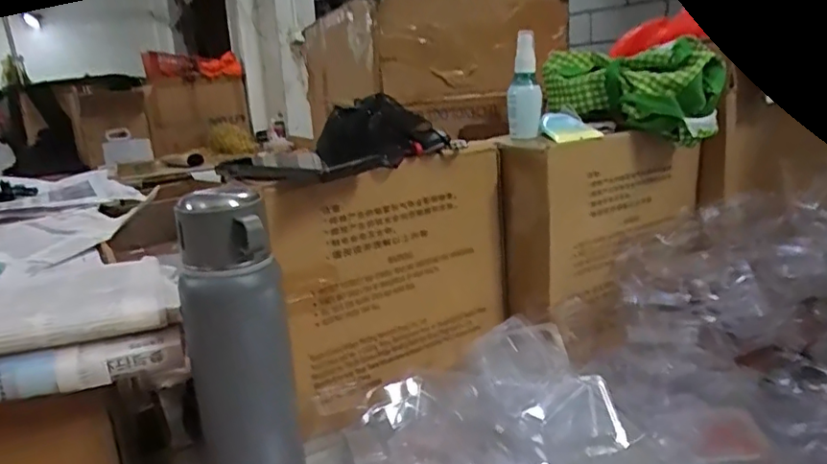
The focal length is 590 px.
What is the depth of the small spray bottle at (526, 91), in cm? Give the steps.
Edge pixels: (524, 29), (524, 139)
Physical size ≈ 12.5 cm
Apparent size = 139 - 29 = 110 px
Depth = focal length * physical size / apparent size = 590 * 12.5 / 110 = 67.0 cm
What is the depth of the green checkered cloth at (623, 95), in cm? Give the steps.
Edge pixels: (549, 55), (719, 100)
Physical size ≈ 21.1 cm
Apparent size = sqrt((719 - 549)^2 + (100 - 55)^2) = 176 px
Depth = focal length * physical size / apparent size = 590 * 21.1 / 176 = 70.7 cm
